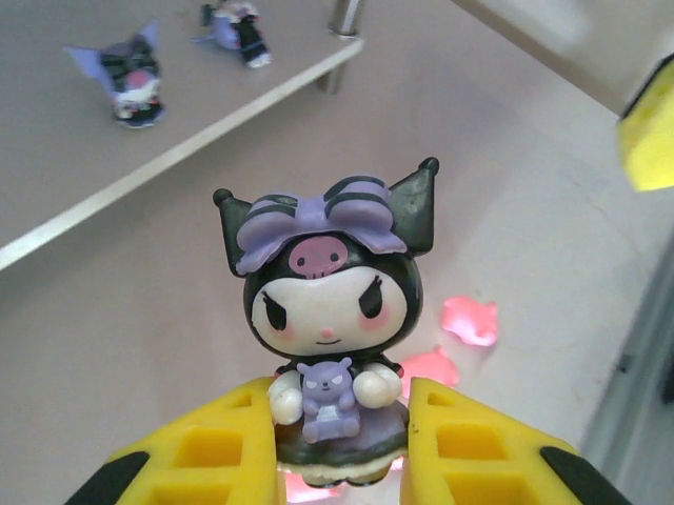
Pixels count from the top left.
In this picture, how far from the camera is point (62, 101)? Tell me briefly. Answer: About 27.5 cm from the camera.
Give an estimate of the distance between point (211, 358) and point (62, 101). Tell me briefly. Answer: Estimated: 19.9 cm.
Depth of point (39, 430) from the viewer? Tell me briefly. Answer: 23.5 cm or so.
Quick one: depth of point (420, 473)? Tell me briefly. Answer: Somewhere near 5.7 cm.
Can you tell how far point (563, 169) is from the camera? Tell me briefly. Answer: It's roughly 46.6 cm from the lens.
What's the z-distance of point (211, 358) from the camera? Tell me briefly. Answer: Depth: 27.7 cm.
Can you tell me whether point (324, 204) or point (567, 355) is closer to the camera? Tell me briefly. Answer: Point (324, 204) is nearer the lens.
